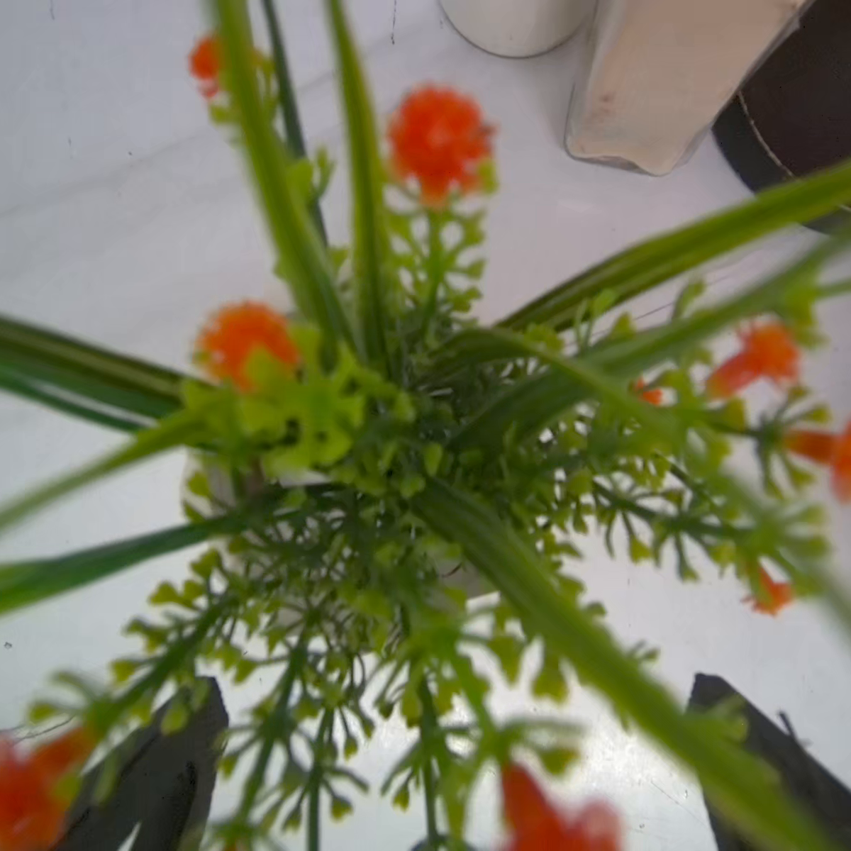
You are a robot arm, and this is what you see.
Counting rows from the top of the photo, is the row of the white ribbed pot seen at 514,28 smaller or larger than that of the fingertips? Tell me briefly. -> The row number is smaller for the white ribbed pot seen at 514,28.
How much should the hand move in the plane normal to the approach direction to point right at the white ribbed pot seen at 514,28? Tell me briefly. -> Move 2.5 cm right and 12.9 cm up.
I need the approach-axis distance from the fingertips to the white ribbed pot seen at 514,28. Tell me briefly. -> 14.6 cm forward.
